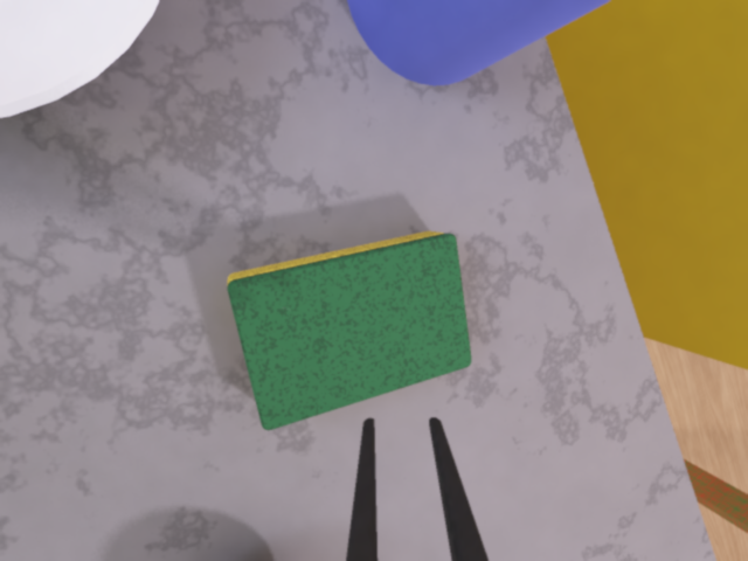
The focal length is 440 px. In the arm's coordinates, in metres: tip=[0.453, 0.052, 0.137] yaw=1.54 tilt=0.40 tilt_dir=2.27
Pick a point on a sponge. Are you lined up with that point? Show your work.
Sponge: at (350, 324)
Going straight down, the gripper lands at: (358, 367)
Gap right in the image ≈ -0.003 m
Gap up in the image ≈ 0.019 m
Image right, in the arm's axes = (cos(yaw), sin(yaw)) = (cos(1.54), sin(1.54)) = (0.031, 1.000)
Image up, in the arm's axes = (-sin(yaw), cos(yaw)) = (-1.000, 0.031)
Move = gap right * image right + gap up * image up = -0.003 * (0.031, 1.000) + 0.019 * (-1.000, 0.031) = (-0.019, -0.002) m
Goal = tip + move = (0.453, 0.052) + (-0.019, -0.002) = (0.434, 0.050) m
Length of the move = sqrt((-0.019)^2 + (-0.002)^2) = 0.019 m
Lined up (within 0.02 m)? 0.019 < 0.02, so yes
